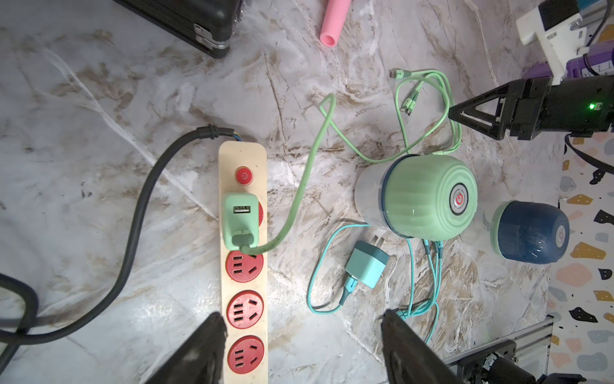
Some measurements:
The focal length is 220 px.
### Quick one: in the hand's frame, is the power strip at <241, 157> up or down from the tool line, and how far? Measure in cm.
2.8 cm up

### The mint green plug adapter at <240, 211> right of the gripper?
no

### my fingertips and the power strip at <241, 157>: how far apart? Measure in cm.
15.5 cm

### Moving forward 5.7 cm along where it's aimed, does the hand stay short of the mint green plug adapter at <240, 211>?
yes

